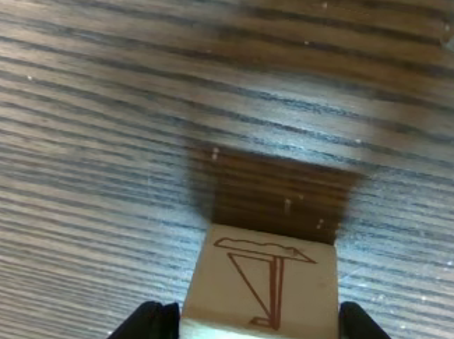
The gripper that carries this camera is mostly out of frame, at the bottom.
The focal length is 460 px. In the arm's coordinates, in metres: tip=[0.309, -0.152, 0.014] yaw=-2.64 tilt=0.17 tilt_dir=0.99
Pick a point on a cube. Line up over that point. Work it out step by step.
Cube: at (257, 328)
Spot straight below the gripper: (234, 328)
Gap right in the picture ≈ 0.006 m
Gap up in the picture ≈ 0.011 m
Picture right, in the arm's axes = (cos(yaw), sin(yaw)) = (cos(-2.64), sin(-2.64)) = (-0.877, -0.481)
Picture up, in the arm's axes = (-sin(yaw), cos(yaw)) = (0.481, -0.877)
Move = gap right * picture right + gap up * picture up = 0.006 * (-0.877, -0.481) + 0.011 * (0.481, -0.877) = (0.000, -0.013) m
New position = tip + move = (0.309, -0.152) + (0.000, -0.013) = (0.309, -0.165) m
Length of the move = sqrt(0.000^2 + (-0.013)^2) = 0.013 m
Lined up before moving (within 0.02 m)? 0.013 < 0.02, so yes
